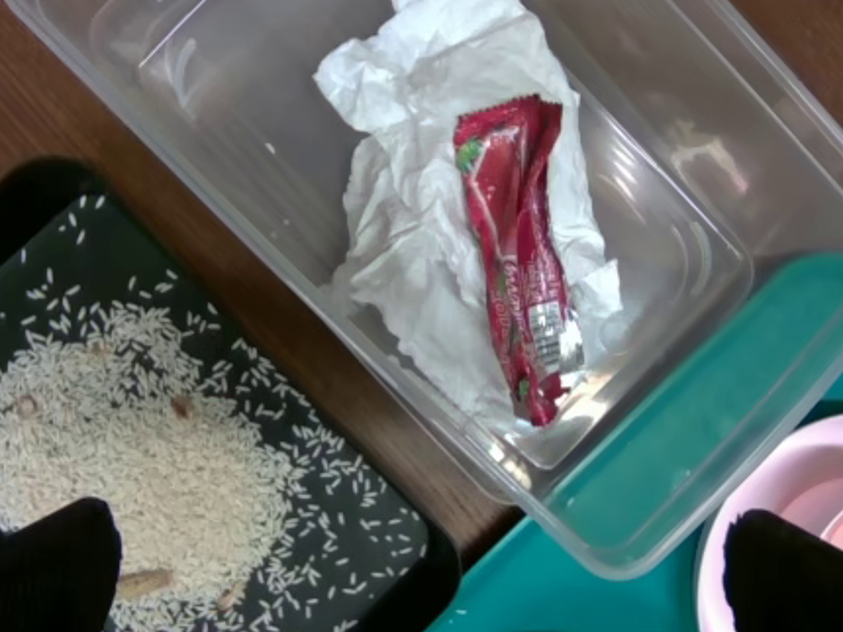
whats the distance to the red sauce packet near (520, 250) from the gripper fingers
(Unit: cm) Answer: 18.9 cm.
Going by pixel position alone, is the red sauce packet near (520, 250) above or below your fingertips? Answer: Above.
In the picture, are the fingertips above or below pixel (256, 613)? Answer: Above.
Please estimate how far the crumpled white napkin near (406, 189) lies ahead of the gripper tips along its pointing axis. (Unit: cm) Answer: 20.2 cm.
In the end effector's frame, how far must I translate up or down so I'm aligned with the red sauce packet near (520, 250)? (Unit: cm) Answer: Down 2.4 cm.
